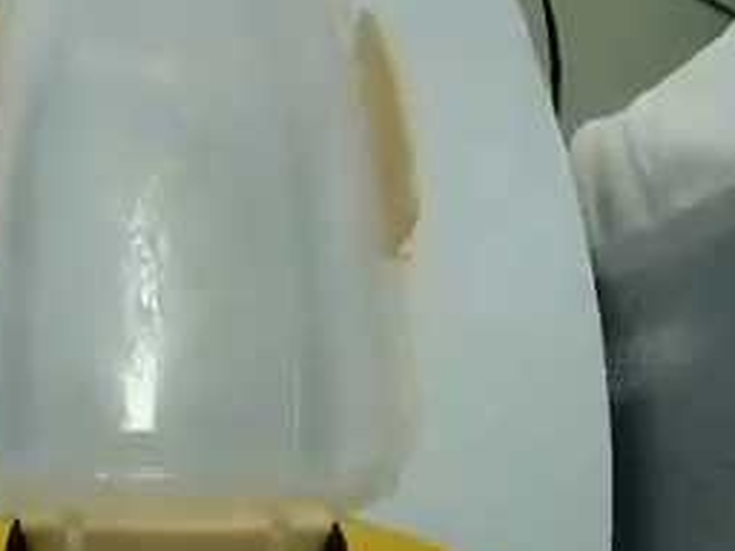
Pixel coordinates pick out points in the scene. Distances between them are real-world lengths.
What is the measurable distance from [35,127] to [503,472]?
214mm

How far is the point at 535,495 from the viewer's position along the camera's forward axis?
0.219 metres

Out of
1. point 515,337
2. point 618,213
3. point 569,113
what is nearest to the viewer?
point 515,337

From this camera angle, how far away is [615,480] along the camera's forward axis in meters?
0.254

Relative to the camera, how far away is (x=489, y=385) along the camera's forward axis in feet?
0.742

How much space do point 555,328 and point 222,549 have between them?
17.4 cm

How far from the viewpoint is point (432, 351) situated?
0.222 meters

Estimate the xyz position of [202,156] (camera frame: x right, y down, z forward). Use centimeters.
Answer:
(-5.5, -4.1, 19.8)

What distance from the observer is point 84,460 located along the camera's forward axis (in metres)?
0.147

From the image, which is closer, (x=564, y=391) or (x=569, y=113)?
(x=564, y=391)

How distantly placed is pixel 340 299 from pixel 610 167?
0.163 m

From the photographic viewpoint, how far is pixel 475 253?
0.242m

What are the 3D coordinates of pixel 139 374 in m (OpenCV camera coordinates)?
(-0.063, 0.028, 0.160)

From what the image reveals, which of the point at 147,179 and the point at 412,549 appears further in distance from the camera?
the point at 147,179

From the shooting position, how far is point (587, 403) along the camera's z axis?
9.43 inches

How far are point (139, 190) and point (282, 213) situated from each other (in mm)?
48

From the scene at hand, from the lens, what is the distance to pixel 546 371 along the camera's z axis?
237mm
